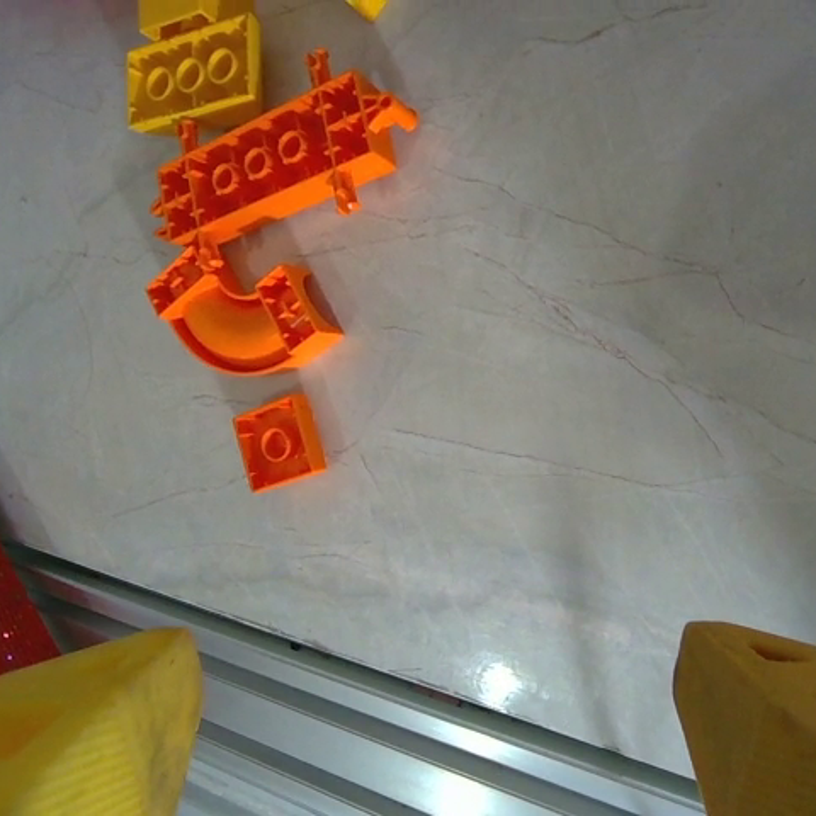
1. Required end-effector translation to the yellow plastic brick at x=198, y=75 (cm)?
9.5 centimetres to the left, 7.6 centimetres up and 23.2 centimetres forward
